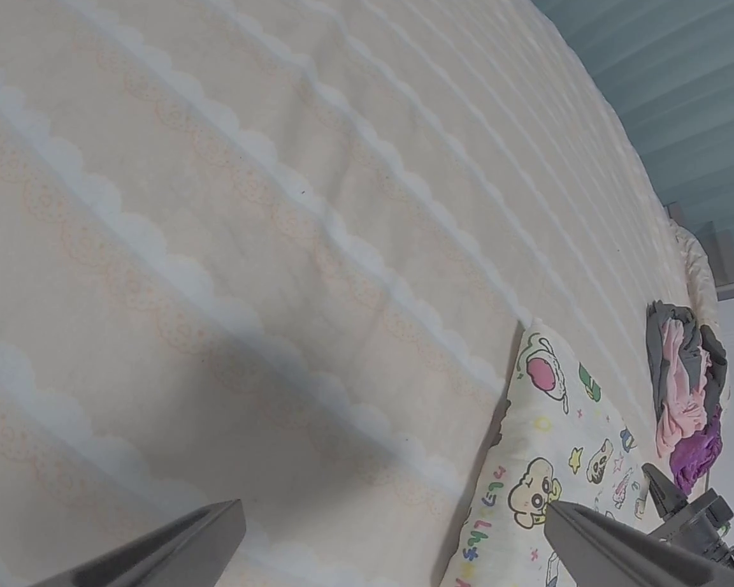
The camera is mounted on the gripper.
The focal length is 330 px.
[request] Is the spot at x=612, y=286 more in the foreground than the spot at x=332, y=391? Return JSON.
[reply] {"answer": false}
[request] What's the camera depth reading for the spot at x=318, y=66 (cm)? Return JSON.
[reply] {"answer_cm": 21.6}
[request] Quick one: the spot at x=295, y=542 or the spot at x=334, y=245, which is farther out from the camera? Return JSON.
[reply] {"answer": "spot at x=334, y=245"}
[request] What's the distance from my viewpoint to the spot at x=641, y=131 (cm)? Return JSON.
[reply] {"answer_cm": 104.5}
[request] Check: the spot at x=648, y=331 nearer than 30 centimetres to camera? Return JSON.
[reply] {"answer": false}
